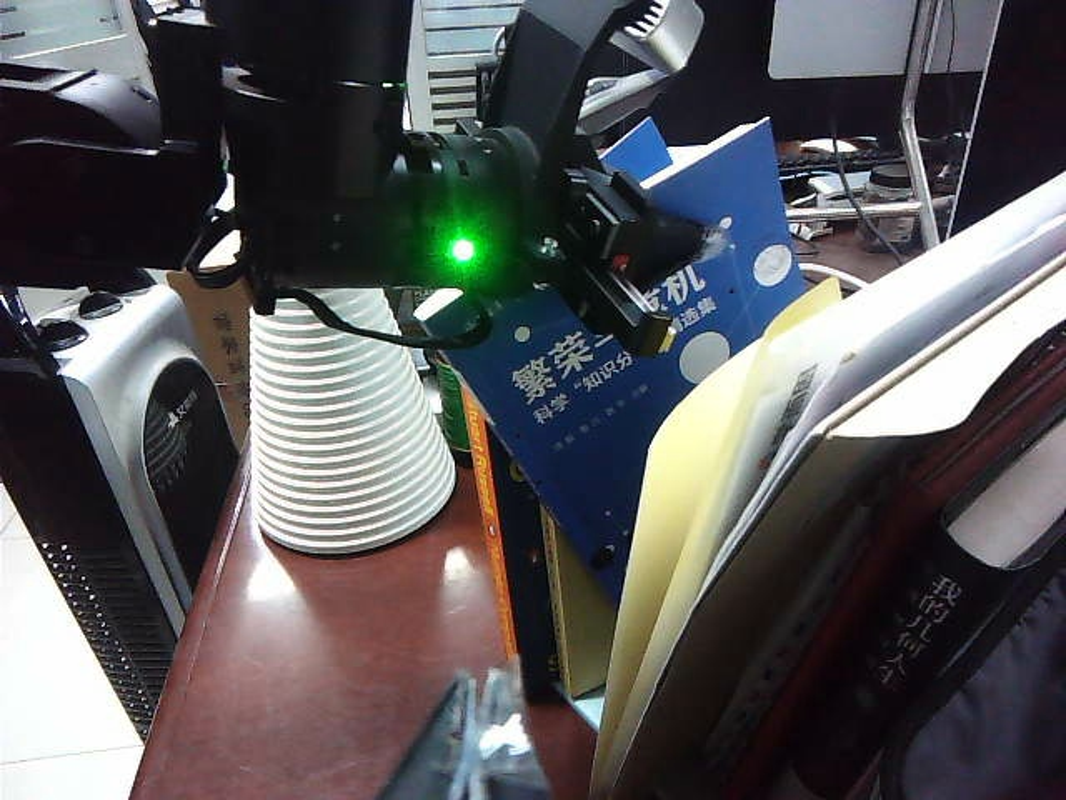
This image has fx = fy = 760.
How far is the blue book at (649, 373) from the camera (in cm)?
35.1
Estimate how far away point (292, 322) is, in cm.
52.6
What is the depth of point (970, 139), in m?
0.497
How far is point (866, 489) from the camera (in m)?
0.266
